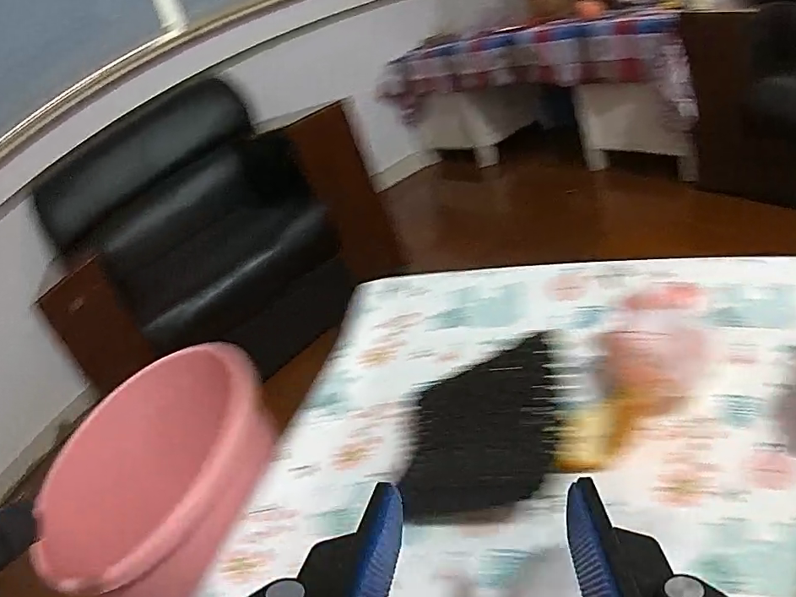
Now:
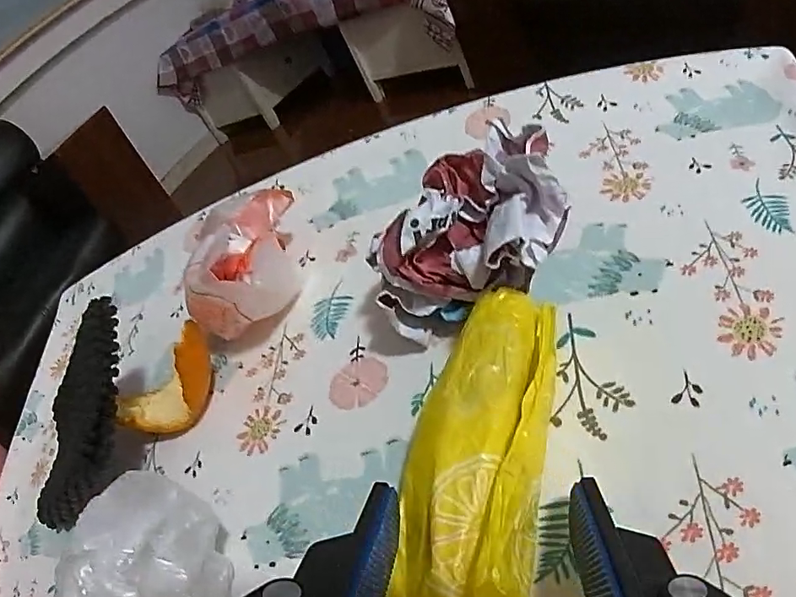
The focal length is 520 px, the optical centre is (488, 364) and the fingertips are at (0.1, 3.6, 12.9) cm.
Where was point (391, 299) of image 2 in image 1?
out of view
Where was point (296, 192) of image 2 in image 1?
[699, 293]
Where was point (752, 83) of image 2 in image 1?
out of view
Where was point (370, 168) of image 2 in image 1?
[749, 288]
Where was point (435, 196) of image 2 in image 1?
out of view
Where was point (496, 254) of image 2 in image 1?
out of view
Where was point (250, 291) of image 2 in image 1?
[679, 371]
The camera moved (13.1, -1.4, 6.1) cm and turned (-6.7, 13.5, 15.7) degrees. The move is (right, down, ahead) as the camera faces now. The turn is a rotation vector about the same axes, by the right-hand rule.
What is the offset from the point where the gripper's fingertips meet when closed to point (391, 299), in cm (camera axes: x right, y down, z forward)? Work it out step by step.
In image 1: out of view, so can't triangulate
Estimated depth ≈ 16.9 cm
Right of the camera = (x - centre x) × depth / focal length = (391 - 488) × 16.9 / 520 = -3.2 cm
Down from the camera = (y - centre y) × depth / focal length = (299 - 364) × 16.9 / 520 = -2.1 cm
Offset = (right, down, depth) - fingertips = (-3.2, -2.1, 16.9) - (0.1, 3.6, 12.9) = (-3.3, -5.7, 4.0) cm
Between the fingers? no
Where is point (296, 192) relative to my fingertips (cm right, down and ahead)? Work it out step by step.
In image 1: (699, 293)
Lens distortion: too large to triangulate
Estimated depth ≈ 26.0 cm
Right of the camera ≈ -10.5 cm
Down from the camera ≈ -9.4 cm
Offset = (right, down, depth) - fingertips = (-10.5, -9.4, 26.0) - (0.1, 3.6, 12.9) = (-10.6, -13.0, 13.1) cm
Between the fingers? no
